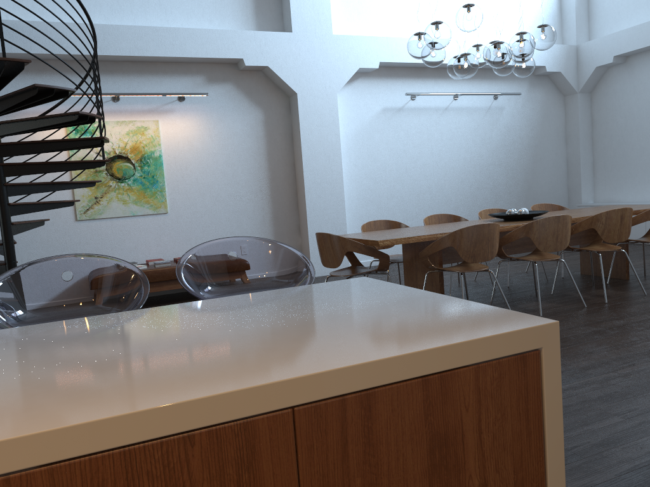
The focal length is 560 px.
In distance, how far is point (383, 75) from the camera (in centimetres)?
852

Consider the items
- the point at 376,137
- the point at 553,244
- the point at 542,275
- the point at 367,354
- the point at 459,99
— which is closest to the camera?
the point at 367,354

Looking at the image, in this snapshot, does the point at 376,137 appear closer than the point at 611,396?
No

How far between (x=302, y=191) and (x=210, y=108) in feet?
5.45

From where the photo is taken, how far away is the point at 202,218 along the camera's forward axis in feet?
24.8

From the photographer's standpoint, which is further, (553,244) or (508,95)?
(508,95)

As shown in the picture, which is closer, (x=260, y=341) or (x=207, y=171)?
(x=260, y=341)

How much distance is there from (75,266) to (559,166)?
9.55m

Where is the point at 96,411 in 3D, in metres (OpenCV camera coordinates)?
(-0.36, 0.26, 0.88)

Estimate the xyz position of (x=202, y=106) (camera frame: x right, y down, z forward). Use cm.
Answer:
(-163, -181, 746)

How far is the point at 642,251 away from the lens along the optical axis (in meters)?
7.98

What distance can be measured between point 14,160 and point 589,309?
637 cm

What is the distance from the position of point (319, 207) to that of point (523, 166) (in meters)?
4.03

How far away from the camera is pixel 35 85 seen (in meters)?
4.58

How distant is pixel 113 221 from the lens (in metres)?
7.10

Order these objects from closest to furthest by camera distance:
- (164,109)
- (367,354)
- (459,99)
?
1. (367,354)
2. (164,109)
3. (459,99)

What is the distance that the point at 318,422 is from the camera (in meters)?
1.00

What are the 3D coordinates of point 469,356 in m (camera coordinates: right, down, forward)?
(0.29, 0.23, 1.12)

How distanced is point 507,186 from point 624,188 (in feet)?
6.30

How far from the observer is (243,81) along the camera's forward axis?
7.67 m

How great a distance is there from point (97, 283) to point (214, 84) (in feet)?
19.4

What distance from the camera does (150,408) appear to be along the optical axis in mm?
877

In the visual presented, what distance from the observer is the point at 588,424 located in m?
2.63
